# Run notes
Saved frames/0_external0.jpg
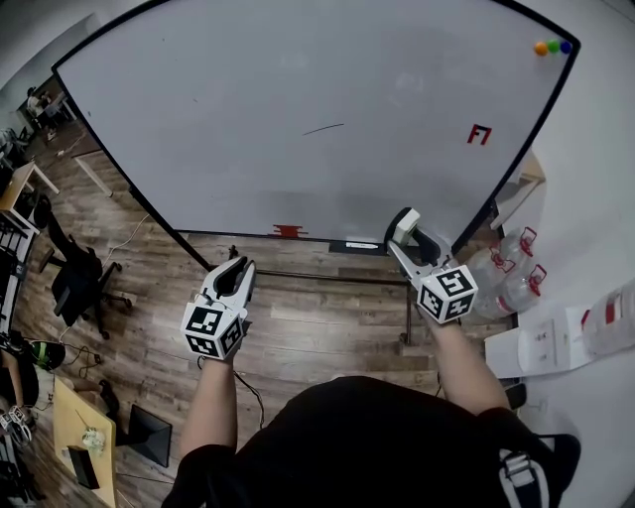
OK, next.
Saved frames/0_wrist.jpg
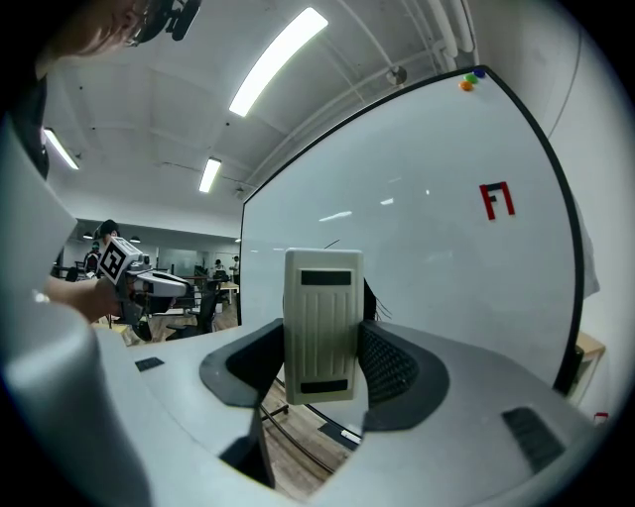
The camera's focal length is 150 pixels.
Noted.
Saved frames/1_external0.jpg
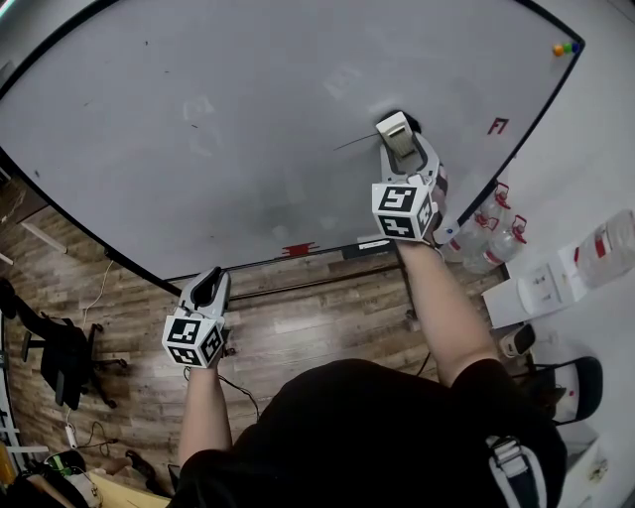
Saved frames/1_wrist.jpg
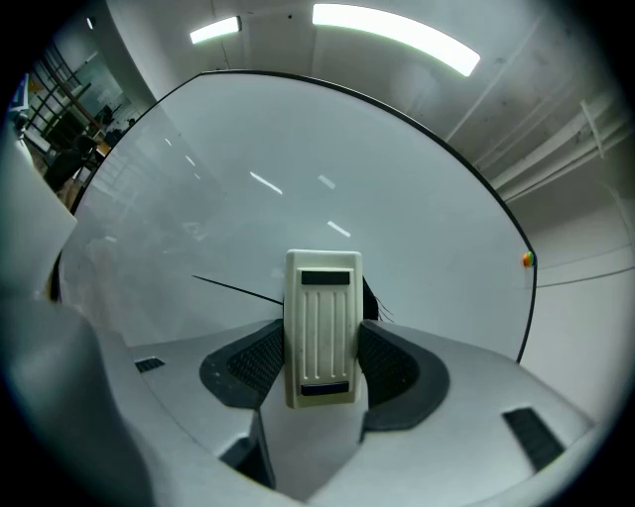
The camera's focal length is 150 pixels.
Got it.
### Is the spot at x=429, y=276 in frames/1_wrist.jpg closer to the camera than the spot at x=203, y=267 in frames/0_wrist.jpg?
Yes.

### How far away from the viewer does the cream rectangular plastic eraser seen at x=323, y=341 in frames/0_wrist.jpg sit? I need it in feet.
0.3 feet.

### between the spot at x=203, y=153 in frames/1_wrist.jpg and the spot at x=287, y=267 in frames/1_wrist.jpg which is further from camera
The spot at x=203, y=153 in frames/1_wrist.jpg.

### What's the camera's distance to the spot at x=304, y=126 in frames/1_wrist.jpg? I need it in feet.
0.6 feet.

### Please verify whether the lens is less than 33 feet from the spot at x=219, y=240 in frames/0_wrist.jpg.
Yes.

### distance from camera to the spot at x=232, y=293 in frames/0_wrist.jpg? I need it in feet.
16.1 feet.

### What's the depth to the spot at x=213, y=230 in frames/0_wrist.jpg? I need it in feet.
13.7 feet.

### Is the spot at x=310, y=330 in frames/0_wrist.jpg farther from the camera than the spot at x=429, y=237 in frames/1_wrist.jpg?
No.

